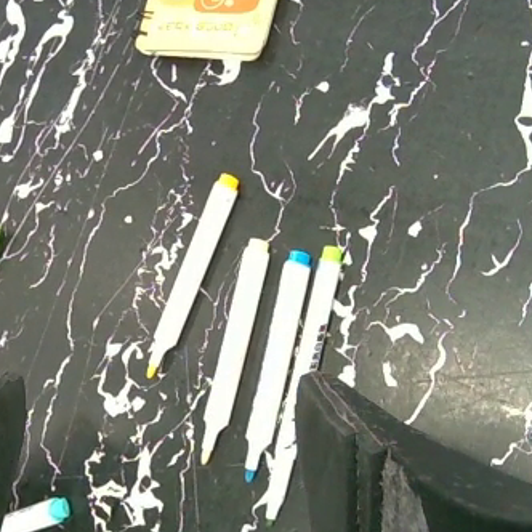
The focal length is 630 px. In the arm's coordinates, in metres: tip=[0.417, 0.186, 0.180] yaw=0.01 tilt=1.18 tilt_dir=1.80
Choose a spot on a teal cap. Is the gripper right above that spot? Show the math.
Teal cap: pixel (58, 505)
Going straight down, the gripper lands at: (327, 424)
Offset right in the image ≈ -0.144 m
Offset up in the image ≈ -0.038 m
Image right, in the arm's axes = (cos(yaw), sin(yaw)) = (cos(0.01), sin(0.01)) = (1.000, 0.010)
Image up, in the arm's axes = (-sin(yaw), cos(yaw)) = (-0.010, 1.000)
Move = offset right · image right + offset up · image up = -0.144 · (1.000, 0.010) + (-0.038) · (-0.010, 1.000) = (-0.144, -0.039) m
Target = tip + move = (0.417, 0.186) + (-0.144, -0.039) = (0.273, 0.147) m
Distance to move = √((-0.144)² + (-0.039)²) = 0.149 m
Lined up (within 0.02 m)? 0.149 ≥ 0.02, so no
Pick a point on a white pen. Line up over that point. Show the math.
White pen: pixel (226, 189)
Going straight down, the gripper lands at: (327, 424)
Offset right in the image ≈ -0.042 m
Offset up in the image ≈ 0.119 m
Image right, in the arm's axes = (cos(yaw), sin(yaw)) = (cos(0.01), sin(0.01)) = (1.000, 0.010)
Image up, in the arm's axes = (-sin(yaw), cos(yaw)) = (-0.010, 1.000)
Move = offset right · image right + offset up · image up = -0.042 · (1.000, 0.010) + 0.119 · (-0.010, 1.000) = (-0.043, 0.119) m
Target = tip + move = (0.417, 0.186) + (-0.043, 0.119) = (0.374, 0.305) m
Distance to move = √((-0.043)² + 0.119²) = 0.127 m
Lined up before the move (within 0.02 m)? 0.127 ≥ 0.02, so no
